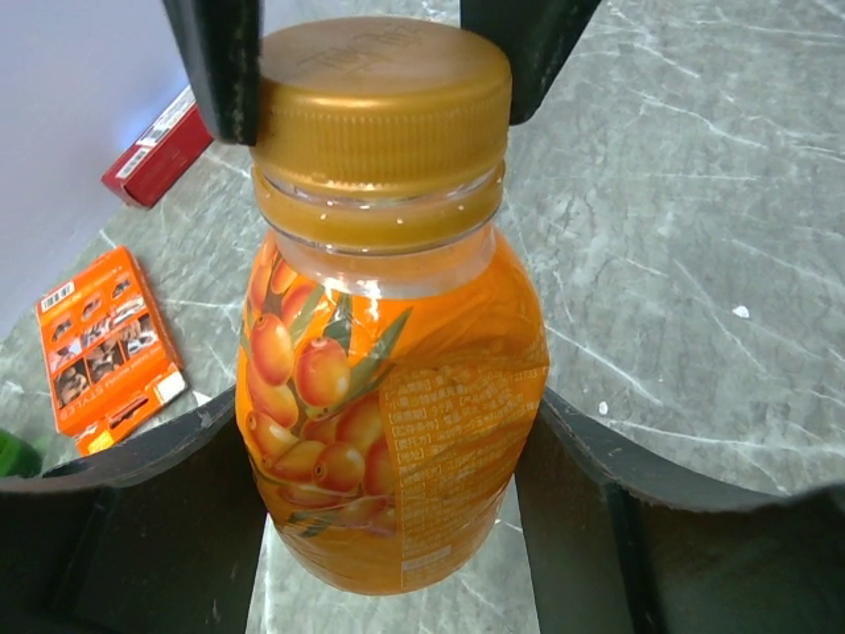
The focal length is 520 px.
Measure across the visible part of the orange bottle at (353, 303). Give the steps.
True span ≈ 5.4 cm
Edges: (248, 296), (540, 316)
Span in pixels = √((540 − 248)² + (316 − 296)²) = 293 px
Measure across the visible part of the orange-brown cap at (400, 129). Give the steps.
True span ≈ 3.3 cm
Edges: (260, 129), (507, 129)
Span in pixels = 507 − 260 = 247 px
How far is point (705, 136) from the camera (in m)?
0.403
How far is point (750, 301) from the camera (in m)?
0.320
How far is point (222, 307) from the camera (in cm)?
45.4
